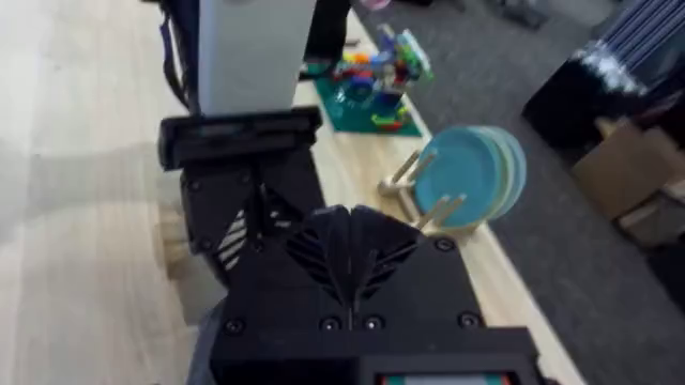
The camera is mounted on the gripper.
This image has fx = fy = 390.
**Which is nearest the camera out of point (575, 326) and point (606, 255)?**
That would be point (575, 326).

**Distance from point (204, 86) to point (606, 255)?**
About 266.4 centimetres, straight-line.

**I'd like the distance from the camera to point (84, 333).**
It's about 26.6 centimetres away.

